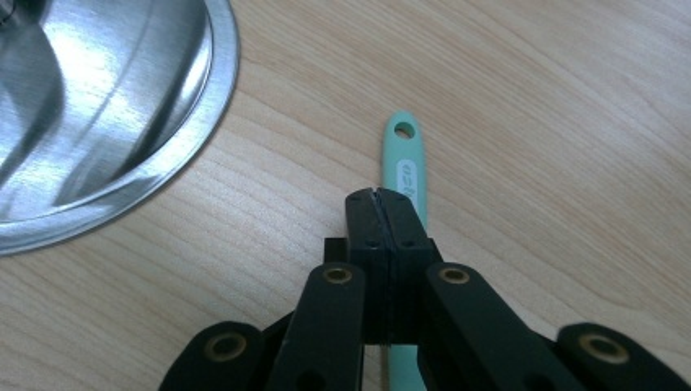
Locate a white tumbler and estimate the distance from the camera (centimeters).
I don't see any white tumbler in this image.
For this image, determine the depth of point (176, 245).
~11.2 cm.
Estimate the distance from the camera to point (378, 157).
~13.0 cm.
Does this frame include the mint-green handle? (Y/N)
Y.
